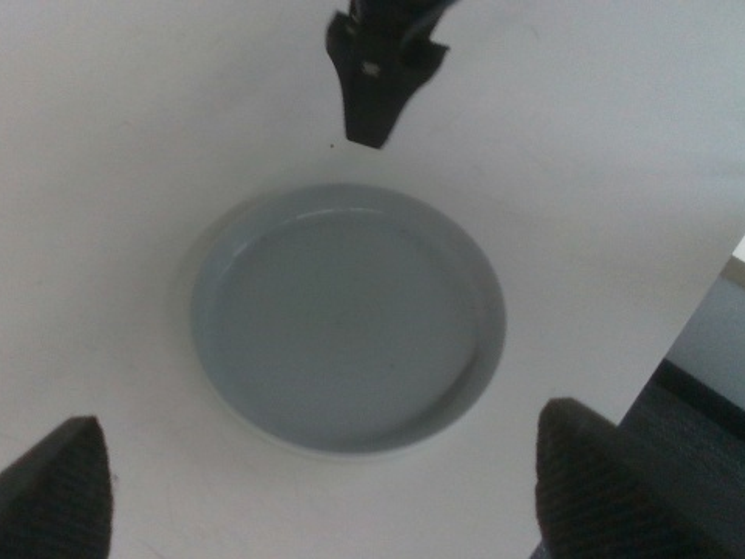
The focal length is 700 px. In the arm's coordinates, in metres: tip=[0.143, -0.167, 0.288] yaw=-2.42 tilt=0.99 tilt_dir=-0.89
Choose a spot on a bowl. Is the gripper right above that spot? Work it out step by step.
Bowl: at (348, 317)
Spot straight below the gripper: below the picture
Offset right in the picture ≈ 0.036 m
Offset up in the picture ≈ 0.194 m
Picture right, in the arm's axes = (cos(yaw), sin(yaw)) = (cos(-2.42), sin(-2.42)) = (-0.751, -0.661)
Picture up, in the arm's axes = (-sin(yaw), cos(yaw)) = (0.661, -0.751)
Move = offset right × picture right + offset up × picture up = 0.036 × (-0.751, -0.661) + 0.194 × (0.661, -0.751) = (0.101, -0.169) m
New position = tip + move = (0.143, -0.167) + (0.101, -0.169) = (0.244, -0.336) m
Length of the move = √(0.101² + (-0.169)²) = 0.197 m
Lined up (within 0.02 m)? 0.197 ≥ 0.02, so no
